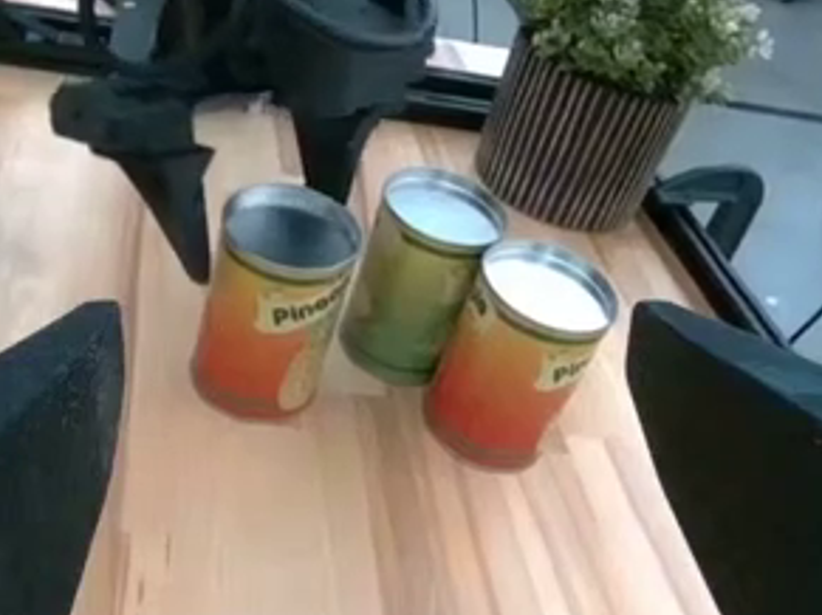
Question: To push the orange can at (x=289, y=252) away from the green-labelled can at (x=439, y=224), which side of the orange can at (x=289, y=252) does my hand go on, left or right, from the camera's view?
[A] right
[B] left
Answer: A

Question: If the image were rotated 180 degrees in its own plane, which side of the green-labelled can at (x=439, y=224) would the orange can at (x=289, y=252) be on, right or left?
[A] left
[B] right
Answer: B

